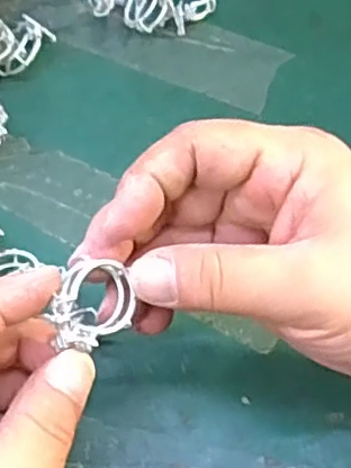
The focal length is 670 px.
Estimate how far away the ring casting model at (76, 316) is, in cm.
20.8
